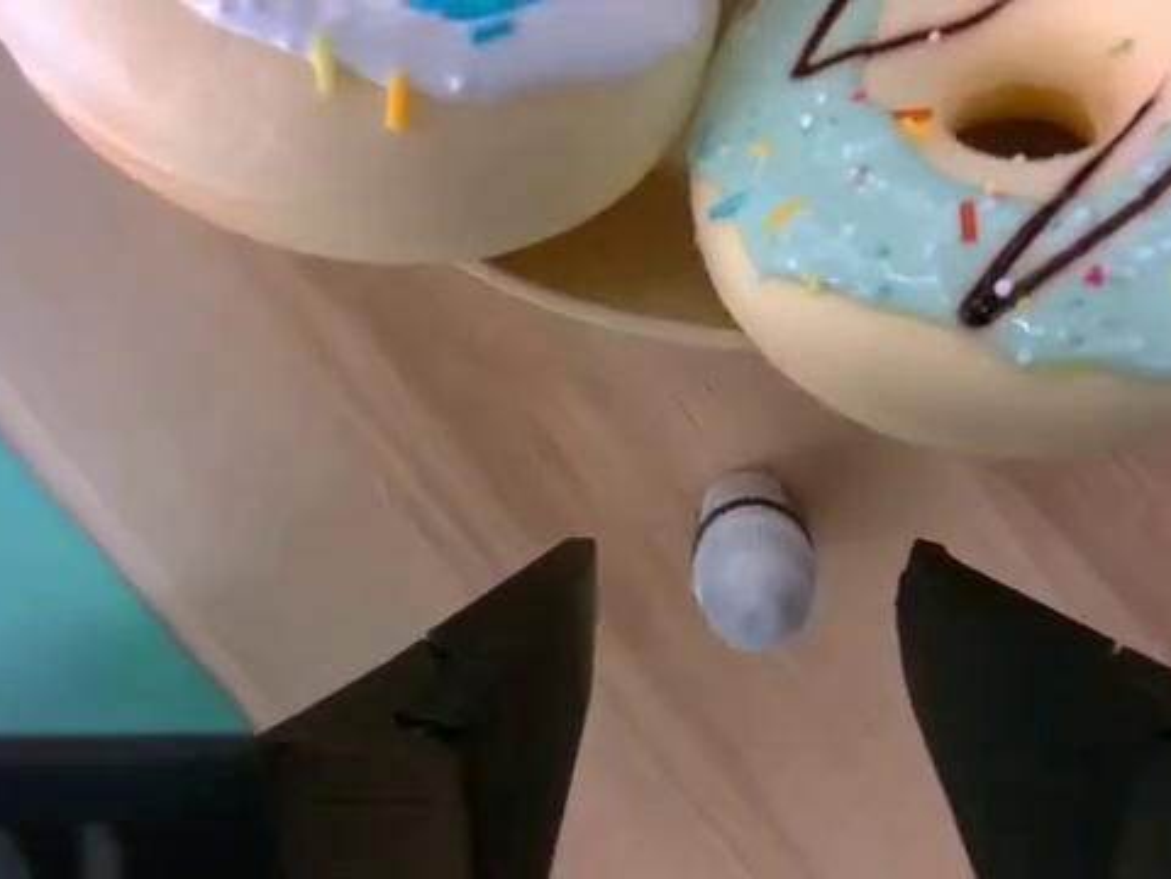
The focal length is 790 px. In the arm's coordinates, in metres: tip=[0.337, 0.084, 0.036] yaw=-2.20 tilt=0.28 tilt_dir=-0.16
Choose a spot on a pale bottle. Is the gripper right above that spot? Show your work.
Pale bottle: at (752, 555)
Where the gripper would land: (762, 583)
Offset right in the image ~ -0.002 m
Offset up in the image ~ 0.005 m
Image right, in the arm's axes = (cos(yaw), sin(yaw)) = (cos(-2.20), sin(-2.20)) = (-0.589, -0.808)
Image up, in the arm's axes = (-sin(yaw), cos(yaw)) = (0.808, -0.589)
Move = offset right * image right + offset up * image up = -0.002 * (-0.589, -0.808) + 0.005 * (0.808, -0.589) = (0.005, -0.001) m
Goal = tip + move = (0.337, 0.084) + (0.005, -0.001) = (0.342, 0.083) m
Distance to move = sqrt(0.005**2 + (-0.001)**2) = 0.005 m
Lined up (within 0.02 m)? 0.005 < 0.02, so yes
